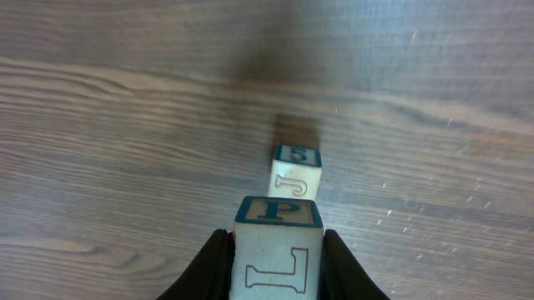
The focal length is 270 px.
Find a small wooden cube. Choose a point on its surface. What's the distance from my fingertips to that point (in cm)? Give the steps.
Where the fingertips would meet: at (265, 246), depth: about 9.5 cm
Small wooden cube: at (295, 169), depth: about 16.0 cm
Ahead = object depth - fingertip depth = 16.0 - 9.5 = 6.5 cm
Right of the fingertips: about 1.7 cm
Down from the fingertips: about -2.3 cm
Total distance = sqrt(ahead^2 + right^2 + down^2) = sqrt(6.5^2 + 1.7^2 + (-2.3)^2) = 7.1 cm
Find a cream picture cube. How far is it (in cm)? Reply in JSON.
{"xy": [279, 223], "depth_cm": 8.8}
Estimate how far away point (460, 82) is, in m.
0.161
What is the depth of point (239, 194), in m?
0.208
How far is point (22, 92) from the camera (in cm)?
19.7
